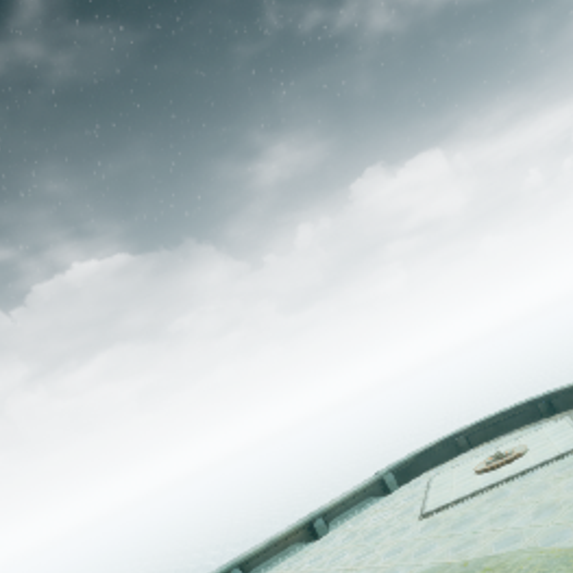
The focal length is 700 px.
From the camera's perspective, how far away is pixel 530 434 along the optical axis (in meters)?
25.5

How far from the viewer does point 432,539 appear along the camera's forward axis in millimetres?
18579

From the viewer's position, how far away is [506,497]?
62.5ft

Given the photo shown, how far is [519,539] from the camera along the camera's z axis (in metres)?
15.3

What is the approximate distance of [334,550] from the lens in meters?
22.9

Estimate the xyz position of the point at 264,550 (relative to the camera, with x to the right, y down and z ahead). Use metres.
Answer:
(-0.66, 9.34, 24.80)

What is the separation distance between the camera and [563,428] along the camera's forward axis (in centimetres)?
2387

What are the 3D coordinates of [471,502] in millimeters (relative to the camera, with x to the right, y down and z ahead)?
(5520, 6402, 20407)

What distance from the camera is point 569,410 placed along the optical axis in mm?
26964

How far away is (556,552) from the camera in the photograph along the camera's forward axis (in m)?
12.4

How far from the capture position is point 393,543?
65.9 feet
